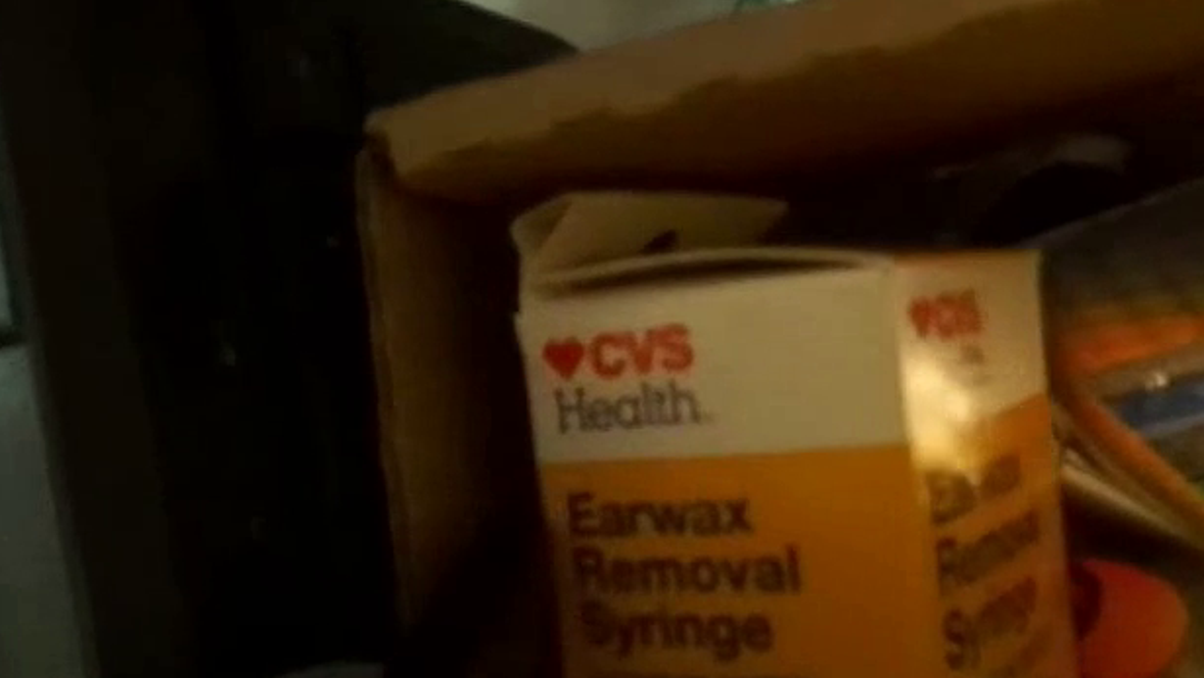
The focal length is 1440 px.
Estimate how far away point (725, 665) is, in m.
0.135
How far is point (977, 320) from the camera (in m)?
0.142
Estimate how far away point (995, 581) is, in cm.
14.1
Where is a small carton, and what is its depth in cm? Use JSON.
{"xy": [787, 394], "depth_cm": 13.1}
